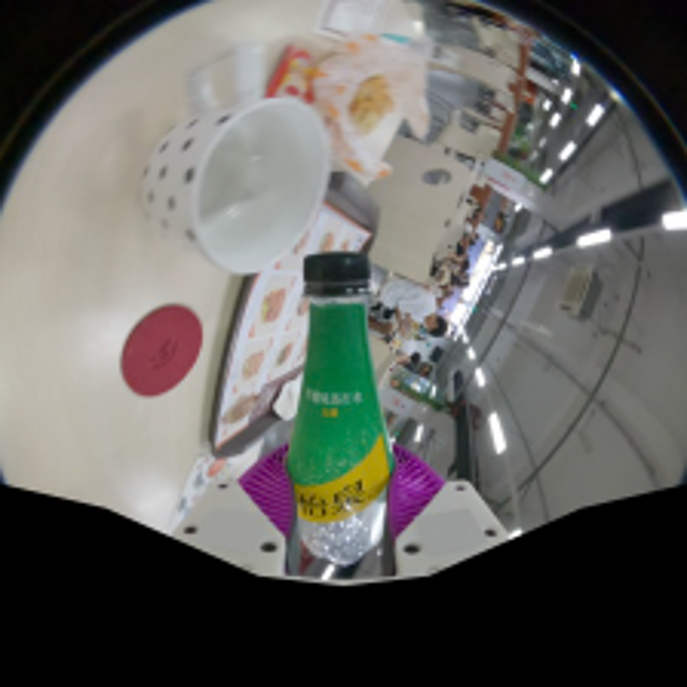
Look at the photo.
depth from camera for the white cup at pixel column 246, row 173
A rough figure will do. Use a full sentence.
In this image, the depth of the white cup at pixel column 246, row 173 is roughly 14 centimeters.
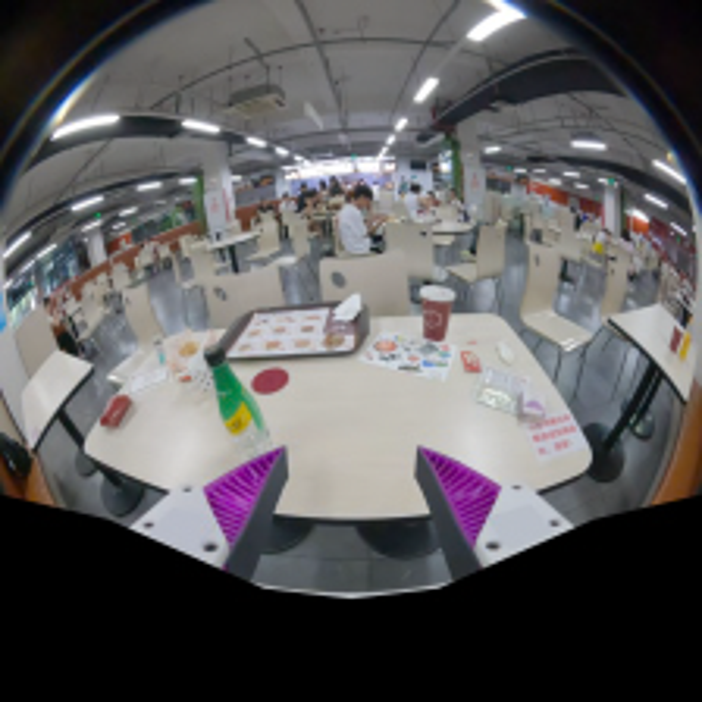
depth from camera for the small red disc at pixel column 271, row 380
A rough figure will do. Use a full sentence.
In this image, the depth of the small red disc at pixel column 271, row 380 is roughly 61 centimeters.
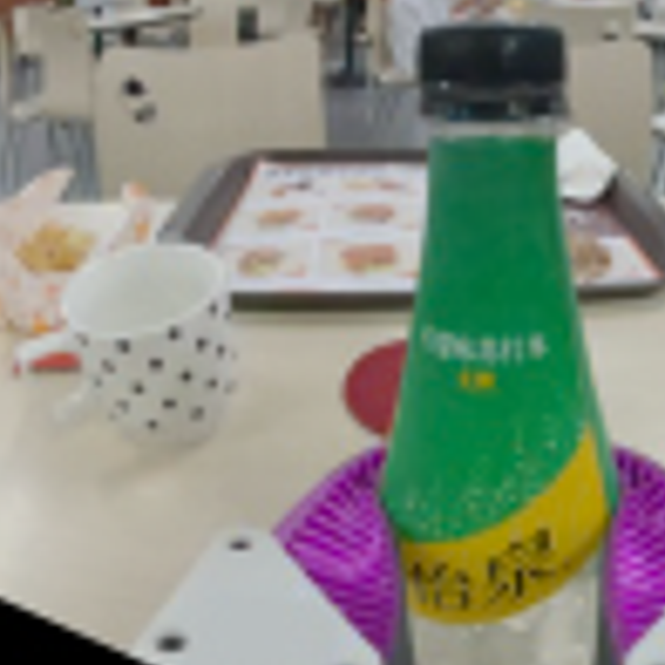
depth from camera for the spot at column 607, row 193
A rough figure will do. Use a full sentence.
In this image, the depth of the spot at column 607, row 193 is roughly 51 centimeters.
